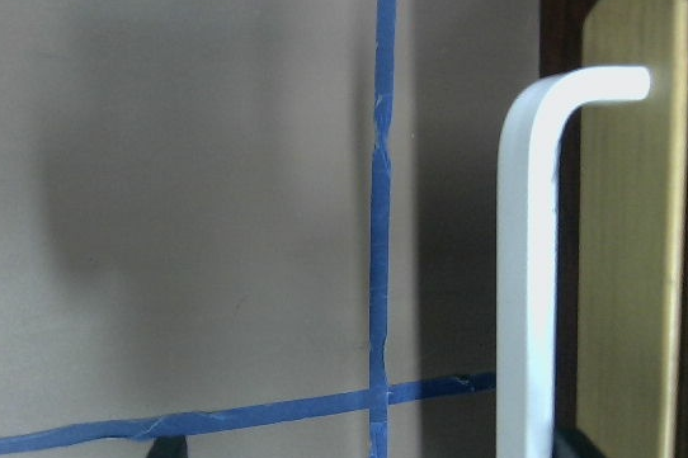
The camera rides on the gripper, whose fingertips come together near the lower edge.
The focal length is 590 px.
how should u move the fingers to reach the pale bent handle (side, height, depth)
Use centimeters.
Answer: About 4.2 cm right, 8.8 cm up and 0.4 cm back.
